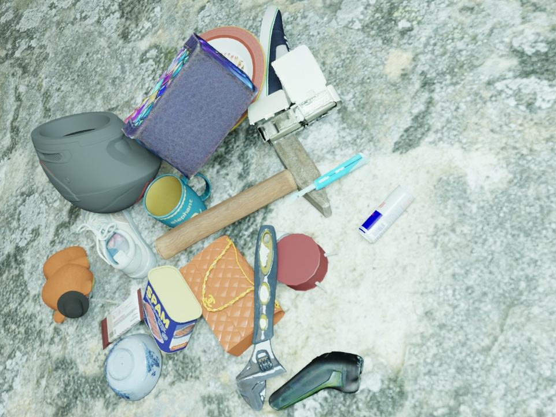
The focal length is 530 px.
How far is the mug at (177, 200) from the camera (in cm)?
94.6
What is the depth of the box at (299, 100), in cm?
85.1
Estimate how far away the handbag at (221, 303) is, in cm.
86.6
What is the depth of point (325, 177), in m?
0.833
